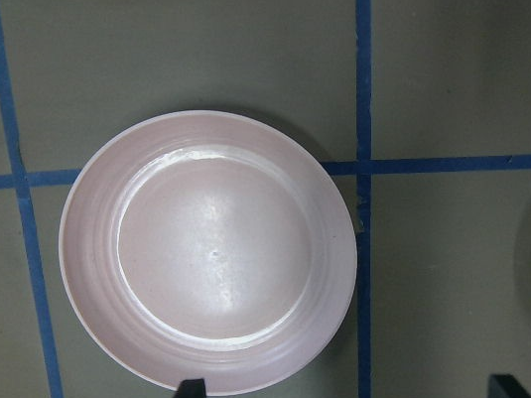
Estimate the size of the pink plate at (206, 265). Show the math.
True span ≈ 20.6 cm
Edges: (59, 253), (356, 253)
Span in pixels = 356 - 59 = 297 px
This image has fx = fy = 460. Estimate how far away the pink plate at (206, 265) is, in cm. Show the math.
Distance = focal length × true span / span in pixels = 460 × 20.6 / 297 = 31.9 cm
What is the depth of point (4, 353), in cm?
35.9
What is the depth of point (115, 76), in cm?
31.0
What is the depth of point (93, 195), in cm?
31.3
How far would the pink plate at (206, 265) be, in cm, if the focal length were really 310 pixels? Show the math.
Distance = focal length × true span / span in pixels = 310 × 20.6 / 297 = 21.5 cm
